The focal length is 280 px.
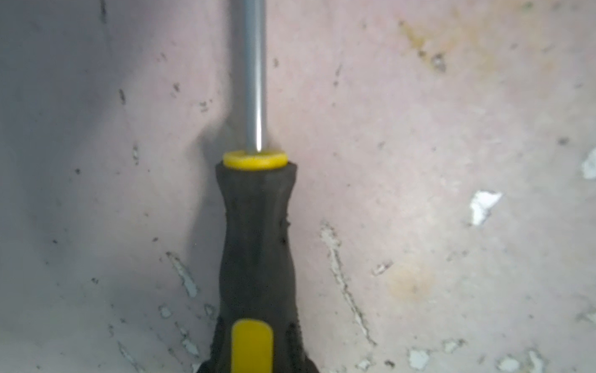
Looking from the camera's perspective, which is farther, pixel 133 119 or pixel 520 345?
pixel 520 345

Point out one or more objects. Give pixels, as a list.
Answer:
- screwdriver [253, 266]

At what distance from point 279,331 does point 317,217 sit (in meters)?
0.03

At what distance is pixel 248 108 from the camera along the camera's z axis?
67mm

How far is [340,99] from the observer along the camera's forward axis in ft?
0.22

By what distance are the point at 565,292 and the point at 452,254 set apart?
0.03 meters

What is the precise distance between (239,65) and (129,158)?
1.47 inches

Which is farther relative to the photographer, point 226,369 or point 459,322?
point 459,322

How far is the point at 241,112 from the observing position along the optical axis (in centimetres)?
6.8

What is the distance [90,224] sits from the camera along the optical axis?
76mm

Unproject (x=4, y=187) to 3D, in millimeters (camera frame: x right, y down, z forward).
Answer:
(-86, 0, 71)

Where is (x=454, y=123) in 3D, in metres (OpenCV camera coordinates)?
(0.035, -0.013, 0.071)

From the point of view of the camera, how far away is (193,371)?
0.301 feet

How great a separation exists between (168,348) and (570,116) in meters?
0.12

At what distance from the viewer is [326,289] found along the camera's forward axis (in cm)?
8.3

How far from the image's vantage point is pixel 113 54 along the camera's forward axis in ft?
0.21

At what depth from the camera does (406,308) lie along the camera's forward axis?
0.280 feet
